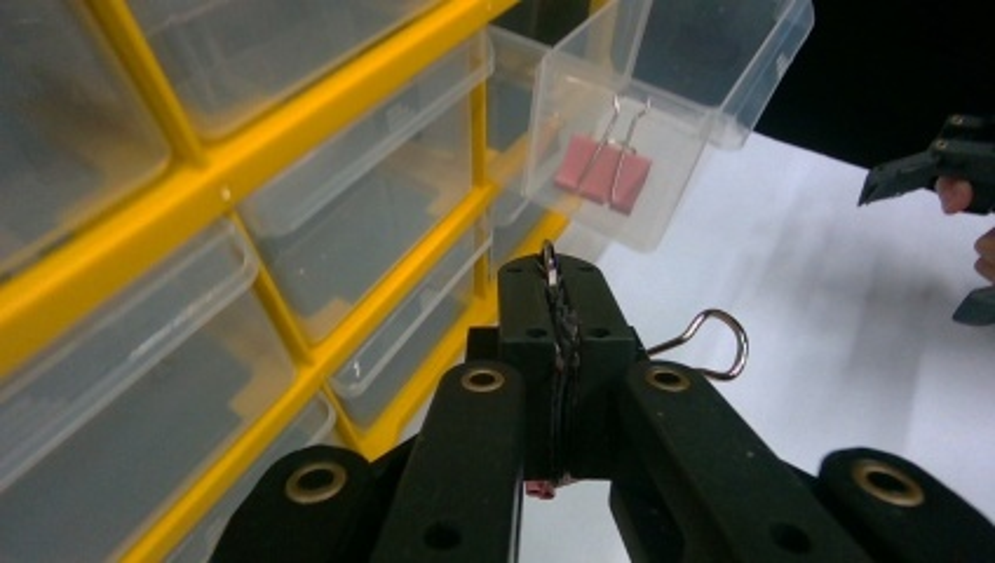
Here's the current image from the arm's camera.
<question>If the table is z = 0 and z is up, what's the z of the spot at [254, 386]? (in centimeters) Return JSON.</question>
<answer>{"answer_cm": 13.4}</answer>
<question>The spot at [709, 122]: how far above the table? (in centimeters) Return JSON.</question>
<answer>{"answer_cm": 19.3}</answer>
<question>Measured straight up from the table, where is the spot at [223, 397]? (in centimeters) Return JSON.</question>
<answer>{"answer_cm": 14.1}</answer>
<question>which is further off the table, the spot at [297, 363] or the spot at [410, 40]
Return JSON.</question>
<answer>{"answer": "spot at [410, 40]"}</answer>
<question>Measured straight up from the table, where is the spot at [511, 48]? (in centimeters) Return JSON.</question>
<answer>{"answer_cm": 19.4}</answer>
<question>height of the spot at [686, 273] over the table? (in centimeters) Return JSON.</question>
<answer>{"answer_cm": 0.0}</answer>
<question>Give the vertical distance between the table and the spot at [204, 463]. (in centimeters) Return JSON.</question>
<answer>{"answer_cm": 12.3}</answer>
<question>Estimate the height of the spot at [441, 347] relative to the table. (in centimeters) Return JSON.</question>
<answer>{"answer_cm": 2.4}</answer>
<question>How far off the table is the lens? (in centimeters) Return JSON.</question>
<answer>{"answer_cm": 29.6}</answer>
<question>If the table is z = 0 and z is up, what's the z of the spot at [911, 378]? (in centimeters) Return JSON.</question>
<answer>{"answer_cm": 0.0}</answer>
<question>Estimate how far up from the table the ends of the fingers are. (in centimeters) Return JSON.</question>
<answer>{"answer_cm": 20.2}</answer>
